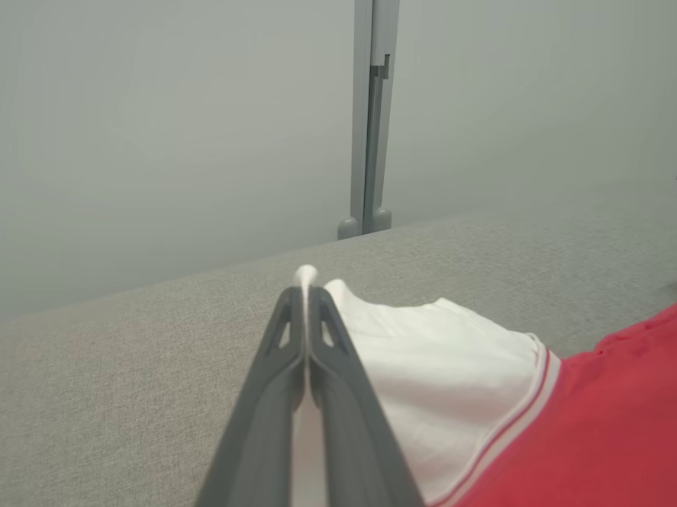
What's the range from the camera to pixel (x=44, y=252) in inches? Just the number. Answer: 19.8
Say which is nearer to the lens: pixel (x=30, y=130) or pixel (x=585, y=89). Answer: pixel (x=30, y=130)
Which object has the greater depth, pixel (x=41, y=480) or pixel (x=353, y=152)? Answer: pixel (x=353, y=152)
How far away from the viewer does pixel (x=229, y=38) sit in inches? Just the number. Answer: 18.7
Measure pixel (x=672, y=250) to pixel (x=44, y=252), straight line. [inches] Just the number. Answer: 29.0
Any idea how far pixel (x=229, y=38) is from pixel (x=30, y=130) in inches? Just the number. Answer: 10.8
